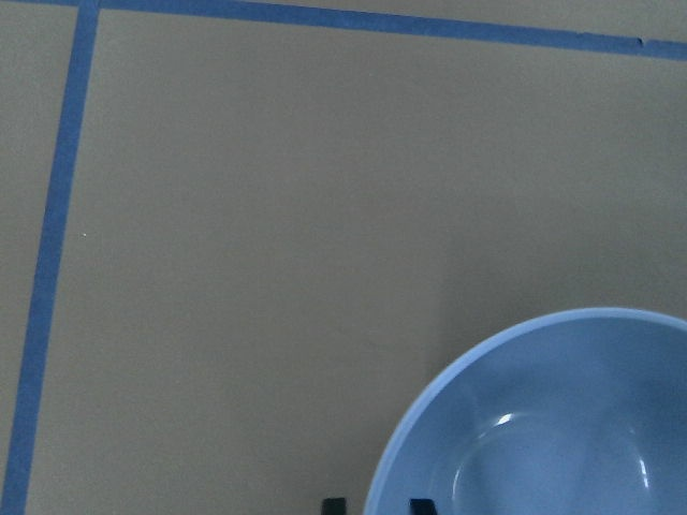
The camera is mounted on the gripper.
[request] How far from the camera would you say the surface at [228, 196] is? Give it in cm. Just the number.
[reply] 22
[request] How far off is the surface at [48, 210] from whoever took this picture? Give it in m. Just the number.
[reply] 0.22
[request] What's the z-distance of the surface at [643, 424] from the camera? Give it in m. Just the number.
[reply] 0.20
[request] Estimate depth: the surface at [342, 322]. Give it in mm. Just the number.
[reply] 219
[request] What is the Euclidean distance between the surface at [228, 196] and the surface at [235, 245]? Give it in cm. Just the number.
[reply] 2
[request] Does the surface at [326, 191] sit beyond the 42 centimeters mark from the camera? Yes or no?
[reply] No
